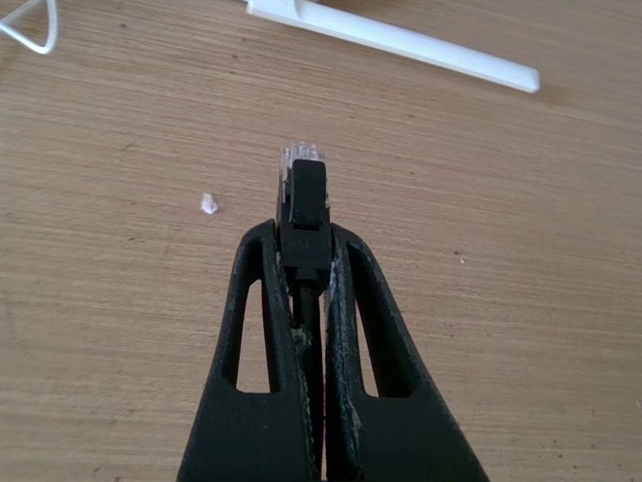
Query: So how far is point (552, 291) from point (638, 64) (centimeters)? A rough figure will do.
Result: 18 centimetres
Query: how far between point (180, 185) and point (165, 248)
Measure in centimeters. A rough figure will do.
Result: 3 centimetres
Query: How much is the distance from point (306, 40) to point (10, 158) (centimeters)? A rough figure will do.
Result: 15 centimetres
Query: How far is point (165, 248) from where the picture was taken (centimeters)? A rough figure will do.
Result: 21 centimetres
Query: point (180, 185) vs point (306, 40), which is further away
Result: Point (306, 40)
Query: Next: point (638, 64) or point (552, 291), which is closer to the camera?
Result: Point (552, 291)
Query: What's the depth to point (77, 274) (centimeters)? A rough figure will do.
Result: 20 centimetres
